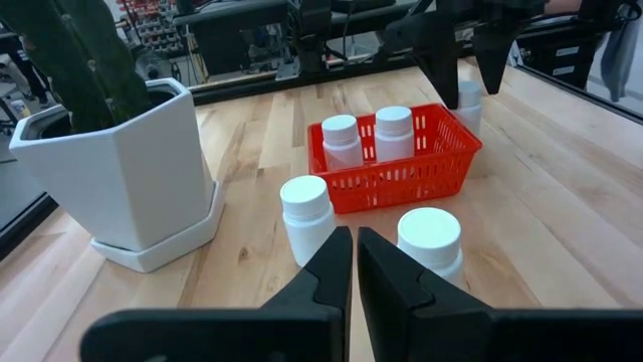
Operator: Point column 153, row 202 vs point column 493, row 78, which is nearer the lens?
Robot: Point column 153, row 202
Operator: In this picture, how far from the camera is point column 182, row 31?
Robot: About 1022 millimetres
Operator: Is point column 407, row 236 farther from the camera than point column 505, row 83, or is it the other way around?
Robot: Point column 505, row 83
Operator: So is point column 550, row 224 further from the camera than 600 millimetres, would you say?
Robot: No
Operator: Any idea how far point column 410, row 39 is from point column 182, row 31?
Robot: About 954 millimetres
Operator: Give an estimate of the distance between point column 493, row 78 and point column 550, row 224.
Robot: About 190 millimetres
